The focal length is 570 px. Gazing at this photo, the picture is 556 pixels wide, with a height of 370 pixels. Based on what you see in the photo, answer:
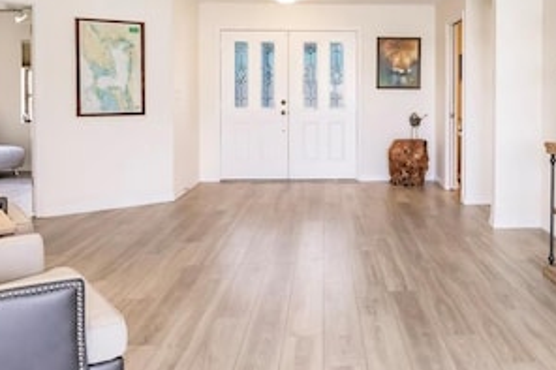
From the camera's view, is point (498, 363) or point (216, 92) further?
point (216, 92)

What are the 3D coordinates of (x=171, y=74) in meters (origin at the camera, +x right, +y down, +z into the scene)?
(-1.09, -1.19, 6.04)

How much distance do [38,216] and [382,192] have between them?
349cm

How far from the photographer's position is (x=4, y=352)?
1878mm

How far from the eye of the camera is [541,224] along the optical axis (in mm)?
4579

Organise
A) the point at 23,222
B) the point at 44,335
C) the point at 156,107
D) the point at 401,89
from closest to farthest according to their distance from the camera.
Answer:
the point at 44,335 < the point at 23,222 < the point at 156,107 < the point at 401,89

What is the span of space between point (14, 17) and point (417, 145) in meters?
5.88

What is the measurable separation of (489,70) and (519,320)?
2.89 m

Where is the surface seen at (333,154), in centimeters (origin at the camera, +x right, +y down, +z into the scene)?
(76, -42, 746)

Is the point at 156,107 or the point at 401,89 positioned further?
the point at 401,89

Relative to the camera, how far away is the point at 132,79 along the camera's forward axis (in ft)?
19.2

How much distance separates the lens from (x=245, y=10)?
23.5ft

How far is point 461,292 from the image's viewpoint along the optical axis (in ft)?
10.7

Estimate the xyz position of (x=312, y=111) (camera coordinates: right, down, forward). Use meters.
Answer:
(0.48, -0.98, 7.39)

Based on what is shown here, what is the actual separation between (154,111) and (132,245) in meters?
1.89

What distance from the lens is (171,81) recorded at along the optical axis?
6044 mm

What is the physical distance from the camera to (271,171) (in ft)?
24.8

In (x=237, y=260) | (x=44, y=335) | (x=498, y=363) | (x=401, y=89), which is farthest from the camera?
(x=401, y=89)

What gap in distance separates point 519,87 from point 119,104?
381 centimetres

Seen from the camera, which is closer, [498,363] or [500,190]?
[498,363]

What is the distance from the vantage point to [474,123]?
5496 mm

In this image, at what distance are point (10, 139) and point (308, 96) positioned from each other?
4339 mm

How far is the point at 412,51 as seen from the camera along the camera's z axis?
7097 millimetres
